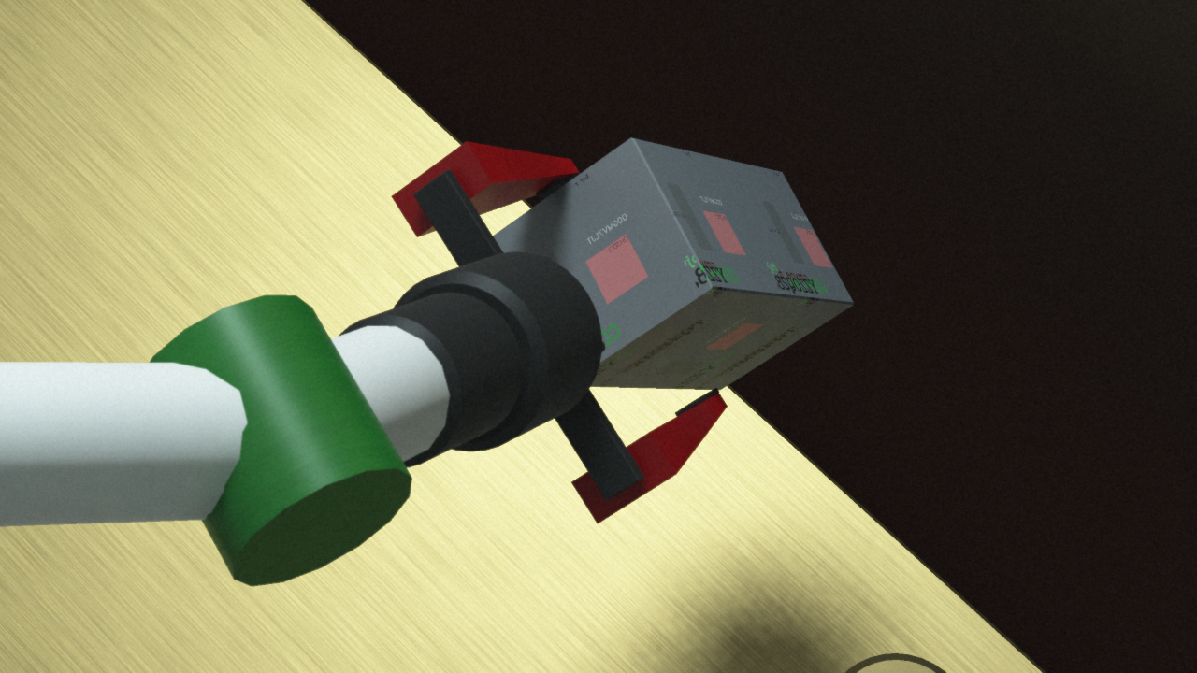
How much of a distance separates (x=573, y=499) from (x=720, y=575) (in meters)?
0.084

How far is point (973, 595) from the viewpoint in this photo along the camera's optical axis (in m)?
1.877

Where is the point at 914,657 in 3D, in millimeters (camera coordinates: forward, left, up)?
(1046, -139, -141)

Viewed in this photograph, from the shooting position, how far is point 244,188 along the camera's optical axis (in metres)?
1.288

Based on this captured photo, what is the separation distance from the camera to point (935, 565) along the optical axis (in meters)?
1.896

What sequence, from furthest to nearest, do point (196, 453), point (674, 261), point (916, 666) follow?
point (916, 666)
point (674, 261)
point (196, 453)

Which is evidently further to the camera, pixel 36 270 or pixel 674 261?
pixel 36 270

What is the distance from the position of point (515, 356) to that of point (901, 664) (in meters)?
0.355

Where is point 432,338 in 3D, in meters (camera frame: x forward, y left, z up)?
(0.717, 0.050, -0.001)

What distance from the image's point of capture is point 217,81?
4.312ft

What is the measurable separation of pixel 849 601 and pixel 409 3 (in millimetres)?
872

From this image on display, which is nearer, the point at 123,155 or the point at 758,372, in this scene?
the point at 123,155

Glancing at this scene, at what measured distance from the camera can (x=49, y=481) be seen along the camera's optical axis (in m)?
0.605

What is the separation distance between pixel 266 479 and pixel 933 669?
19.23 inches

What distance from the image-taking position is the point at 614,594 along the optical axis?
118.8 cm

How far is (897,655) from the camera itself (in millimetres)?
1046

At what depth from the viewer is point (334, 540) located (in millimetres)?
660

